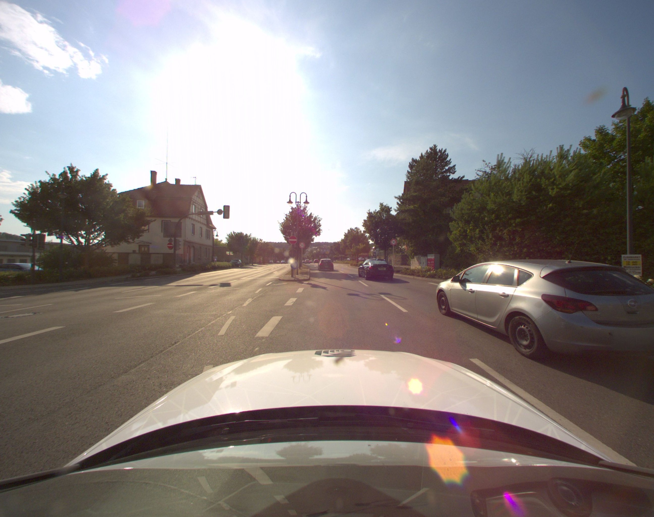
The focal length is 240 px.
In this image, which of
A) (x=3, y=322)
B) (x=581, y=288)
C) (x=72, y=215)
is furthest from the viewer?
(x=72, y=215)

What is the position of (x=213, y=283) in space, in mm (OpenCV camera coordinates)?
(-7599, 1673, 15755)

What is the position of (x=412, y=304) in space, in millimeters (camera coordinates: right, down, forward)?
(2583, 1483, 7770)

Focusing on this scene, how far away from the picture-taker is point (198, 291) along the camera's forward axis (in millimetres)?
11703

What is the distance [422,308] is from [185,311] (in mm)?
7035

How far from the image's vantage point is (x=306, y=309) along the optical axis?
23.4 ft

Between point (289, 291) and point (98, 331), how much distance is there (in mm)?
6763

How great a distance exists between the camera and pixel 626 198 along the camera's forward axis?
8230mm

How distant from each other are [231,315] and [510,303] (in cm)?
617

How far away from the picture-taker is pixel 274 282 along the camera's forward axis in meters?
15.1

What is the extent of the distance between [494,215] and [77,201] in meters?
29.4

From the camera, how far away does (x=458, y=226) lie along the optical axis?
17942mm

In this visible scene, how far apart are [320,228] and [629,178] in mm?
25046

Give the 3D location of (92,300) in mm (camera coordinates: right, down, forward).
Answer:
(-9506, 1681, 9717)

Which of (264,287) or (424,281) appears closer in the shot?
(264,287)

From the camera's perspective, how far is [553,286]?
341 cm

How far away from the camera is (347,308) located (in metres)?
7.32

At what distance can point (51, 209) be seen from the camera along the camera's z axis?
63.3ft

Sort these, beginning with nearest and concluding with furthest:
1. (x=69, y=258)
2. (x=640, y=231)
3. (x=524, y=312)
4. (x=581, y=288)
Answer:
1. (x=581, y=288)
2. (x=524, y=312)
3. (x=640, y=231)
4. (x=69, y=258)

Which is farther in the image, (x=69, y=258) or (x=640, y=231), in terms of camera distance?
(x=69, y=258)

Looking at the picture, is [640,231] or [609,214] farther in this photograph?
[609,214]

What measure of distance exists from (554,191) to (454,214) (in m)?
7.17

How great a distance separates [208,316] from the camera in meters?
6.40
